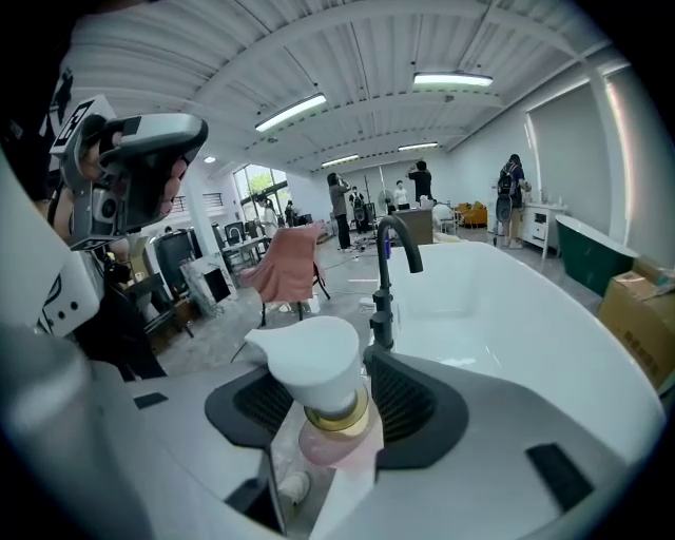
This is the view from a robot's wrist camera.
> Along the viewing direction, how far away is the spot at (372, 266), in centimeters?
236.3 cm
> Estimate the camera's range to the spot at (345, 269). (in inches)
99.2 in
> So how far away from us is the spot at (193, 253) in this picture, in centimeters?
229.9 cm
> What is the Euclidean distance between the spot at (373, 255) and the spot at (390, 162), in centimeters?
418.3 cm
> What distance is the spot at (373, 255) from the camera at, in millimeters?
2808 mm
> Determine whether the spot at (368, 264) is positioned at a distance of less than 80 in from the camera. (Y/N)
N
